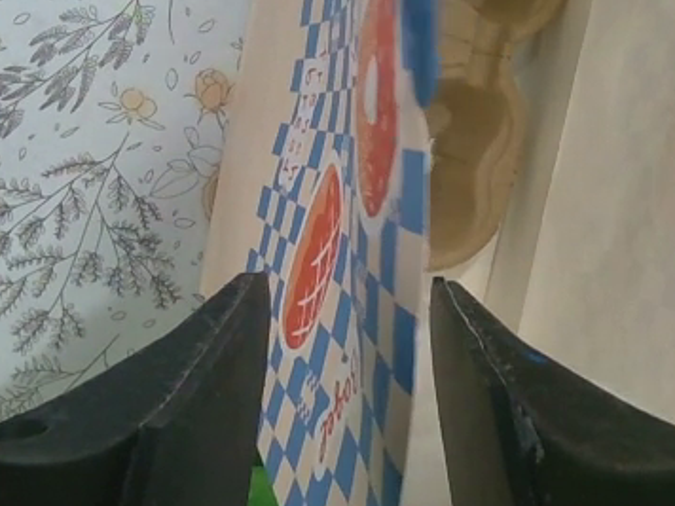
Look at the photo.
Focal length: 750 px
<question>How far does the camera sit from the spot at pixel (99, 241), in centimeters? No need to be exact.</question>
<answer>About 37cm from the camera.</answer>
<question>Camera distance of the spot at pixel (169, 124), in centimeters? No need to be exact.</question>
<answer>Maybe 36cm.</answer>
<question>In this image, which is closer: the spot at pixel (88, 357) or the spot at pixel (467, 307)?</question>
<answer>The spot at pixel (467, 307) is nearer the lens.</answer>
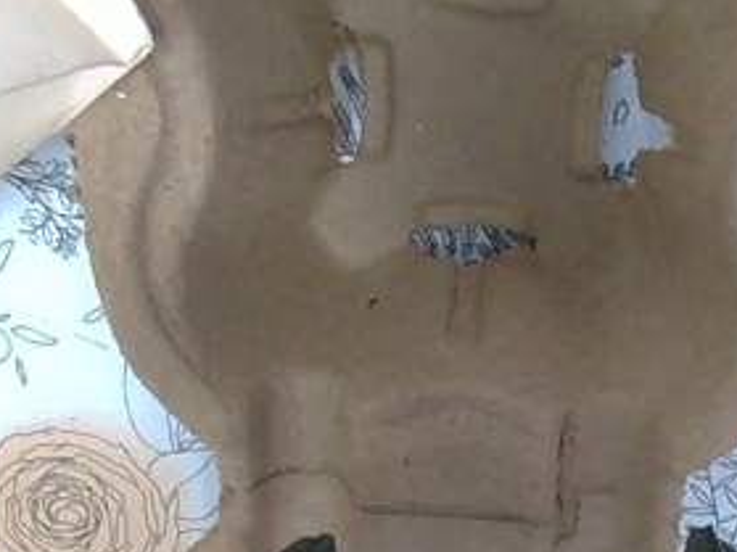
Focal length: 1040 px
<question>How far does the camera sit from the spot at pixel (656, 450), in centimeters? No need to be exact.</question>
<answer>About 15cm from the camera.</answer>
<question>Camera distance of the spot at pixel (122, 281), in centimeters? No need to be exact.</question>
<answer>Maybe 15cm.</answer>
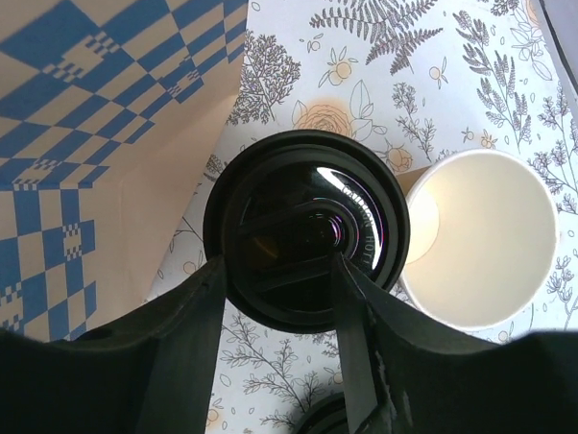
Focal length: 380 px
<question>How far does the camera sit from the spot at pixel (198, 246), in centimeters? No need to be exact.</question>
<answer>About 25cm from the camera.</answer>
<question>Camera distance of the spot at pixel (371, 311), in centimeters? No need to be exact.</question>
<answer>Maybe 9cm.</answer>
